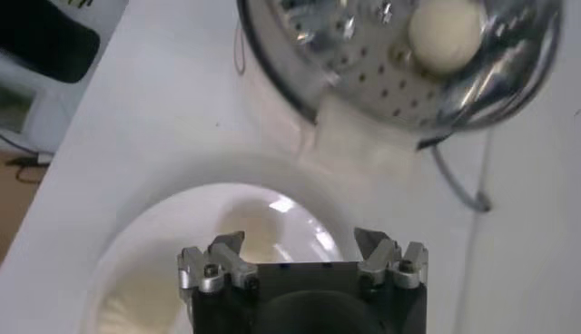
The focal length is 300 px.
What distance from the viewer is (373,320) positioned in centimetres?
12.8

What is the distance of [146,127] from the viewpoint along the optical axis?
1.237 ft

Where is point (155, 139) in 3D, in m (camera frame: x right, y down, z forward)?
(-0.174, -0.042, 0.378)

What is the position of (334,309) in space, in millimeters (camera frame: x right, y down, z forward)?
(18, 60, 131)

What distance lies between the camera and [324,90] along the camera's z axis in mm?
226

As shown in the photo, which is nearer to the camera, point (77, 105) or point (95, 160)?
point (95, 160)

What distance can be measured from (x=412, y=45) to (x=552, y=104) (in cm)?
27.9

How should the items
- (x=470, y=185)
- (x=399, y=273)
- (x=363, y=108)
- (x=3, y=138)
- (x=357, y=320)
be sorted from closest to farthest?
(x=357, y=320), (x=399, y=273), (x=363, y=108), (x=470, y=185), (x=3, y=138)

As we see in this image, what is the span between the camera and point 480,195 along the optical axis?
492mm

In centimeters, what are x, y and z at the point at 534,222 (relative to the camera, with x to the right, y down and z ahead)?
(32.5, 6.8, 39.7)

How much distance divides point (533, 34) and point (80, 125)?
495 mm

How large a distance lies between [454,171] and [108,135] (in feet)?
1.681

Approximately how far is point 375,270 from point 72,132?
378 millimetres

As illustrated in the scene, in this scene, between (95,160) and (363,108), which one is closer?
(363,108)

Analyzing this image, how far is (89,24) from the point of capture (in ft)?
2.742

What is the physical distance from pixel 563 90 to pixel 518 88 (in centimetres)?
24.8

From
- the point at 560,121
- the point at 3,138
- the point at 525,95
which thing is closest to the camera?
the point at 525,95

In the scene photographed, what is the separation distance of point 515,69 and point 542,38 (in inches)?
1.30

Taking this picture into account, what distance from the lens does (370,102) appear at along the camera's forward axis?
0.972 ft

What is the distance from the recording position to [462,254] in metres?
0.477

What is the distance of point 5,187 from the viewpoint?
0.877 m

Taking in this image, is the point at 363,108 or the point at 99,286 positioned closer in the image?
the point at 363,108

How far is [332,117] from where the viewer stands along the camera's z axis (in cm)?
22.5
